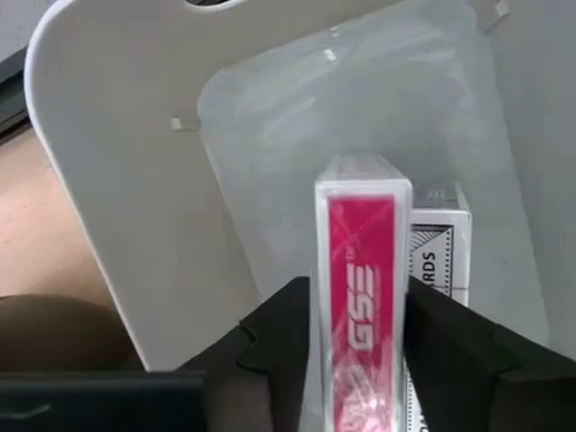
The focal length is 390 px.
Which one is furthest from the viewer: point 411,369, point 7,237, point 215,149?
point 7,237

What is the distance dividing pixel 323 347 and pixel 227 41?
111 millimetres

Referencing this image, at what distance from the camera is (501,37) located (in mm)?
131

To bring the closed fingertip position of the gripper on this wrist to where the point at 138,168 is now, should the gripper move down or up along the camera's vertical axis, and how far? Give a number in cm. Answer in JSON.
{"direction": "up", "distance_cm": 3.5}

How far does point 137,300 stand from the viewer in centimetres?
11.2

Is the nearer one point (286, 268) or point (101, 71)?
point (101, 71)

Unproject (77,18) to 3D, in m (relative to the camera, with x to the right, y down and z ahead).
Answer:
(-0.051, -0.048, 0.097)

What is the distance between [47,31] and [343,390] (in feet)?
0.349

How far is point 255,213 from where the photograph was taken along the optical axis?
0.562 feet

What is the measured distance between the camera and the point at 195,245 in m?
0.144

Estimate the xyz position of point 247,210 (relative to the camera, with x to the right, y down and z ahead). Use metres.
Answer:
(-0.017, -0.002, 0.172)

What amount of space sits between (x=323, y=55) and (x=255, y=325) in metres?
0.115

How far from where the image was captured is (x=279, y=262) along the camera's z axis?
0.174 meters

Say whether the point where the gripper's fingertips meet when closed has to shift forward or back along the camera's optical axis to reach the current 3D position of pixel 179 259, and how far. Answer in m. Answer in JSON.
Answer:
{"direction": "forward", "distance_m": 0.025}

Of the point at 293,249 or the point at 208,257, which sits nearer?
the point at 208,257

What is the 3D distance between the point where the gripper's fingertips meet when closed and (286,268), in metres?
0.068

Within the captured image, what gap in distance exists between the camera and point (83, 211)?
0.340ft

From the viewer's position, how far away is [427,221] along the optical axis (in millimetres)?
94

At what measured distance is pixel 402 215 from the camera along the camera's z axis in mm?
73

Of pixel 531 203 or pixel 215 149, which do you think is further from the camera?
pixel 215 149

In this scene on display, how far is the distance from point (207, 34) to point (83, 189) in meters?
0.065

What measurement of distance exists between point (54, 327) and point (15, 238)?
0.067 m

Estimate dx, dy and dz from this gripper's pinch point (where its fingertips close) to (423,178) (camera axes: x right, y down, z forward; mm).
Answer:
(37, -35, 45)

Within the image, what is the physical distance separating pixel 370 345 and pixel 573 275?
3.72 inches

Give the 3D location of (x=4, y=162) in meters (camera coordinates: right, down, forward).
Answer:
(-0.131, -0.025, 0.188)

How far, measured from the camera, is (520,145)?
13.8cm

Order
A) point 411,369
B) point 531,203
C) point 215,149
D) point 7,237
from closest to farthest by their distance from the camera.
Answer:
1. point 411,369
2. point 531,203
3. point 215,149
4. point 7,237
